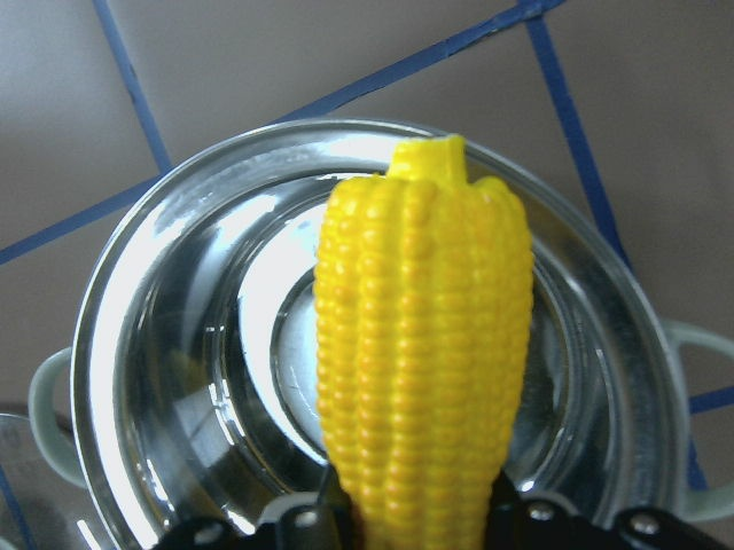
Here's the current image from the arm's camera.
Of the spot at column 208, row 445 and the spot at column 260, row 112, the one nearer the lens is the spot at column 208, row 445.
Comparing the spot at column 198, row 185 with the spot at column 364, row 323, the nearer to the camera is the spot at column 364, row 323.
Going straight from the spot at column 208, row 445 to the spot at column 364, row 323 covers 199mm.
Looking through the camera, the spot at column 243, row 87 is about 330mm away.
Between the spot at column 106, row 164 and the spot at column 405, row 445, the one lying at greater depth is the spot at column 106, row 164.
